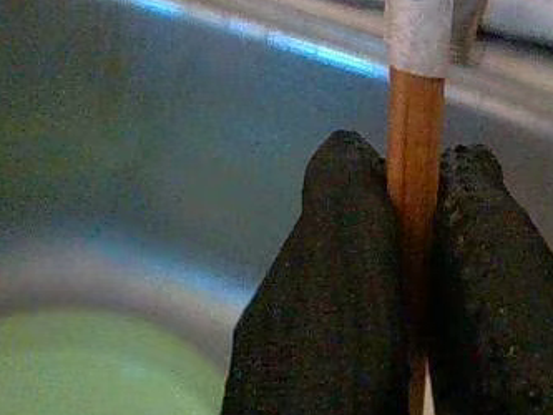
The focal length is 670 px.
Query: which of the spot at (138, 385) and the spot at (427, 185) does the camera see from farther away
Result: The spot at (138, 385) lies farther out.
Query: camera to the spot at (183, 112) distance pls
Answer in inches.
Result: It's roughly 13.9 inches from the lens.
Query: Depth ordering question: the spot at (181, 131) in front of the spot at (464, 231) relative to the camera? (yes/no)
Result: no
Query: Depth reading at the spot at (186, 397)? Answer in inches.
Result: Estimated at 13.4 inches.
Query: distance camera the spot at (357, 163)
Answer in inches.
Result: 3.4 inches or so.
